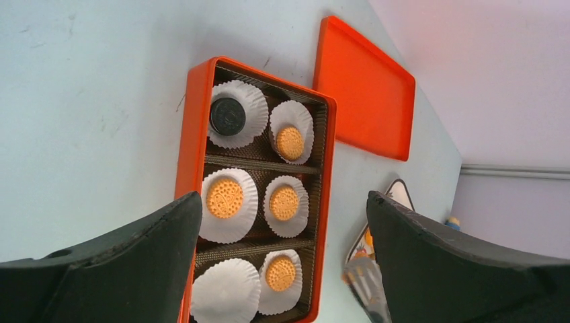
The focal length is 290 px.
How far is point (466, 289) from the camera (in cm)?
6.7
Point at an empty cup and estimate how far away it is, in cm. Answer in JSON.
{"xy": [224, 299], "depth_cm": 36.6}
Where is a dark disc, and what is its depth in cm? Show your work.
Location: (227, 116)
Edge pixels: (227, 97), (227, 136)
Span in pixels = 136 - 97 = 39 px
Physical span ≈ 4.6 cm
Depth = focal length * physical span / span in pixels = 290 * 4.6 / 39 = 34.2 cm
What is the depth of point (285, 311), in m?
0.405
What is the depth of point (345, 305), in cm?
54.6
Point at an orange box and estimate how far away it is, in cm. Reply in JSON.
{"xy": [189, 134], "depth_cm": 30.7}
